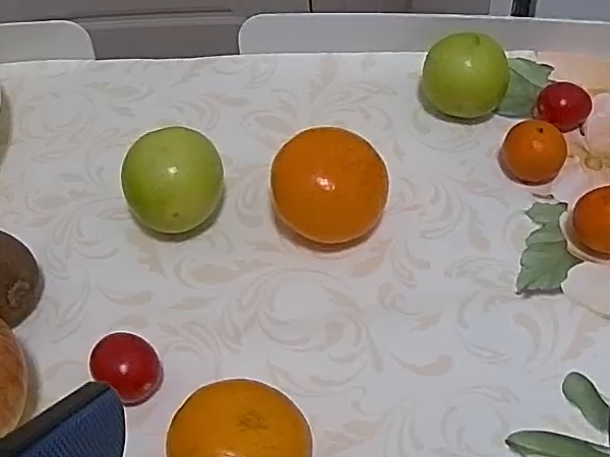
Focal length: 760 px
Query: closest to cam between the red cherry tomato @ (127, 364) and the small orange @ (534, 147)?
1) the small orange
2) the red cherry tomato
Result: 2
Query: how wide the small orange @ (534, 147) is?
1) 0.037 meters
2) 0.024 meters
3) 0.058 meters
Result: 1
